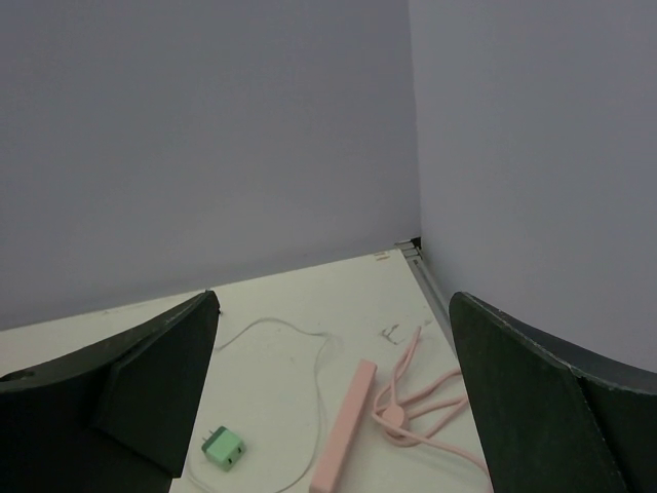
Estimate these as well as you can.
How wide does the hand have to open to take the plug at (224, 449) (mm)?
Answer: 50 mm.
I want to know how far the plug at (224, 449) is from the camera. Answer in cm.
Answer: 54.1 cm.
